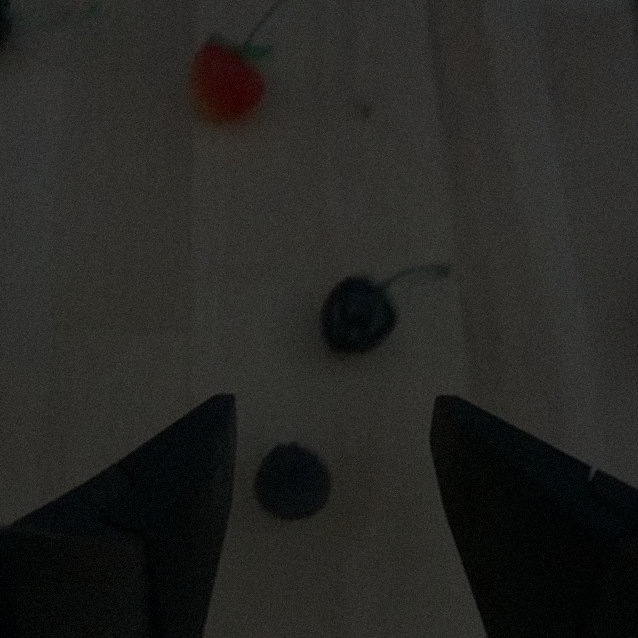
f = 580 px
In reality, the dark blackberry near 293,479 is 2 cm wide.
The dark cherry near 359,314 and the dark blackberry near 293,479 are 5 cm apart.
